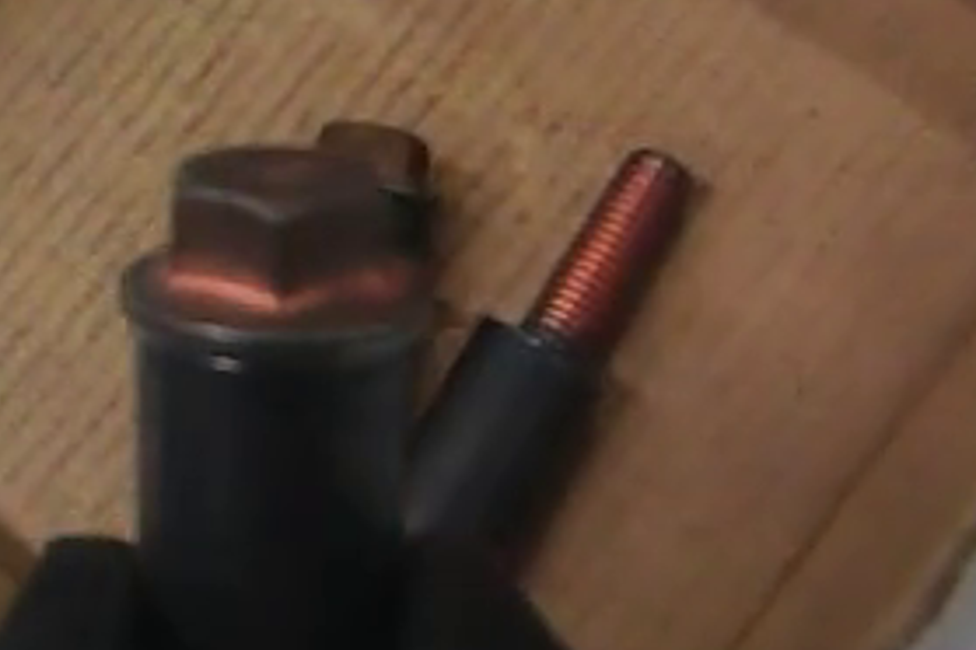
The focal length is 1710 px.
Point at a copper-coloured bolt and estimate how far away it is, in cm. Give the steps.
Pixel: (627, 235)
Opposite edges: (564, 341), (668, 159)
Size in the image = √((668 - 564)² + (341 - 159)²) = 210 px
True size ≈ 2.8 cm
Depth = focal length · true size / size in the image = 1710 · 2.8 / 210 = 22.8 cm
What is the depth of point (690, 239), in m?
0.225
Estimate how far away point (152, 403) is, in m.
0.107
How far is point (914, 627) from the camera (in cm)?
17.5
